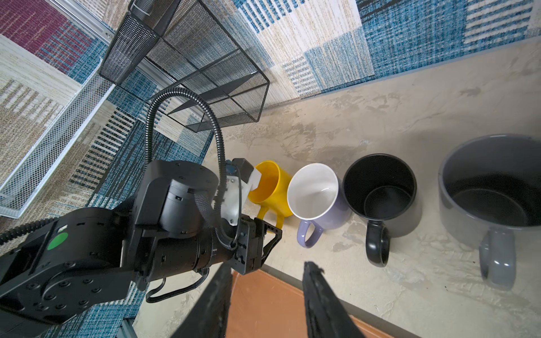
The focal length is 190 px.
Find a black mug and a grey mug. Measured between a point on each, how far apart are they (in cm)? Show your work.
Black mug: pixel (378, 183), depth ≈ 30.2 cm
Grey mug: pixel (489, 177), depth ≈ 21.7 cm
Offset across the image ≈ 7.9 cm
Depth offset = 30.2 − 21.7 = 8.5 cm
Straight-line distance = √(offset across the image² + depth offset²) = √(7.9² + 8.5²) = 11.6 cm
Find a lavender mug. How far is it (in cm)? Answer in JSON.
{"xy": [316, 201], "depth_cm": 37.2}
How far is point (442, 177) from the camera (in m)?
0.179
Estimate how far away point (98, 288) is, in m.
0.156
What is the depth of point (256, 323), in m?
0.344
